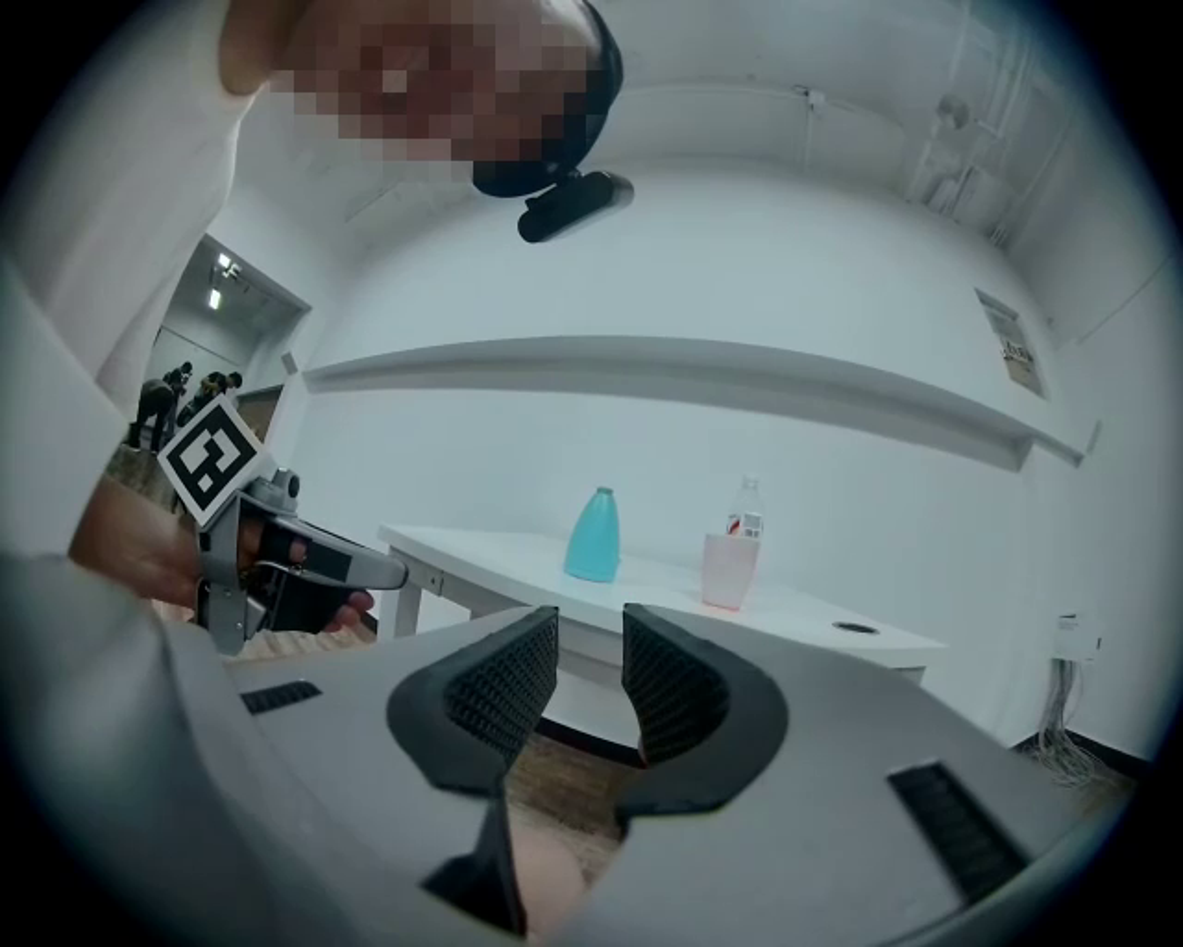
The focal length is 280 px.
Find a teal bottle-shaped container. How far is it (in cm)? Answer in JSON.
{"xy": [594, 535], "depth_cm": 40.2}
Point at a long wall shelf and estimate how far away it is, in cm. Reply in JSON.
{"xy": [742, 380], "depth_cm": 93.5}
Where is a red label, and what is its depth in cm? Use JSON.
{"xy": [743, 526], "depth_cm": 47.1}
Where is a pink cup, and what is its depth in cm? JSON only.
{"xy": [725, 570], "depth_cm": 33.8}
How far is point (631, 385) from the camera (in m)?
1.060
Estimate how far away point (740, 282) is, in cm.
86.1
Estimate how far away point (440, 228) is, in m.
1.659
